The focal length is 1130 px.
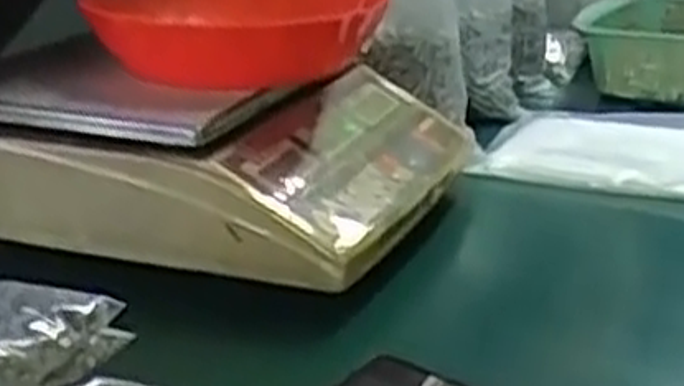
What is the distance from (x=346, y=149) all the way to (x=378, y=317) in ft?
0.371

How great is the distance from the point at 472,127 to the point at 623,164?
6.26 inches

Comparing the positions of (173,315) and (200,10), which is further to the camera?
(200,10)

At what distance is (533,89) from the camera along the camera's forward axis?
110.7 centimetres

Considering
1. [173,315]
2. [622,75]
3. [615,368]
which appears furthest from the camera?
[622,75]

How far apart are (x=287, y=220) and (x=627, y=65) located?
503 millimetres

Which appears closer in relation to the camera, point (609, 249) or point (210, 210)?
point (210, 210)

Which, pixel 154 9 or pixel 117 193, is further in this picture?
pixel 154 9

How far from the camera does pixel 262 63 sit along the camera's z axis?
71.5 centimetres

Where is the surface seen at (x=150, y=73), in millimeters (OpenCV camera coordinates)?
(-123, -78, 751)

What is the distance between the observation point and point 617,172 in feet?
2.854

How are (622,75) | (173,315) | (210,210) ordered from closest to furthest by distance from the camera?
(210,210) → (173,315) → (622,75)

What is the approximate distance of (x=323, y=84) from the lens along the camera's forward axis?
0.802 m

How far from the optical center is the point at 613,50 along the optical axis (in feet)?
3.449

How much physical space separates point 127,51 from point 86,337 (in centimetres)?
30.1

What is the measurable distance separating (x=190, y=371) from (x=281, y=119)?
0.175m

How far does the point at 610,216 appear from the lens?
0.835 meters

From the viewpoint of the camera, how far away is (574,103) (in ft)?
3.722

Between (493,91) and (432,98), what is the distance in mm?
111

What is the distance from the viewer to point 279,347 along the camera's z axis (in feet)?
2.457

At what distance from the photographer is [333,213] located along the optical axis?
69.6 cm

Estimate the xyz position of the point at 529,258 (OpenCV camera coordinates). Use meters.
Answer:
(0.135, 0.047, 0.804)

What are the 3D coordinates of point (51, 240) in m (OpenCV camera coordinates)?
(-0.181, 0.029, 0.734)
